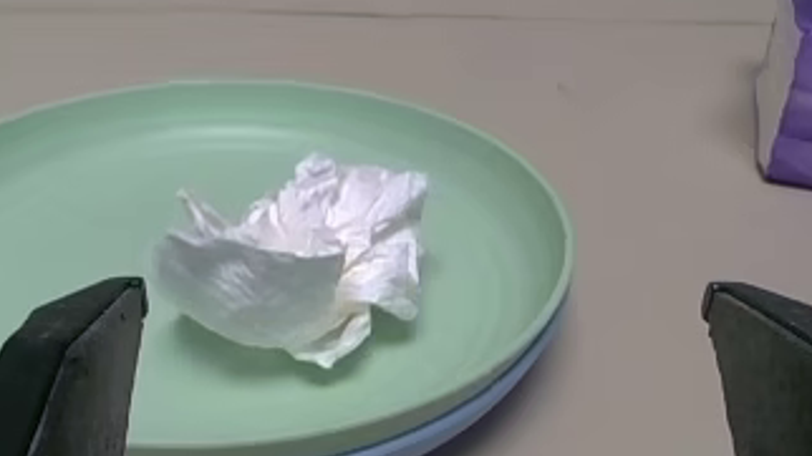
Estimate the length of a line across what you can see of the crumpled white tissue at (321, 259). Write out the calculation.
True span ≈ 6.2 cm
Edge pixels: (173, 232), (419, 278)
Span in pixels = √((419 − 173)² + (278 − 232)²) = 250 px
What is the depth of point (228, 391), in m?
0.233
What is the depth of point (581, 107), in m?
0.397
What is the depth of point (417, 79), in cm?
41.9
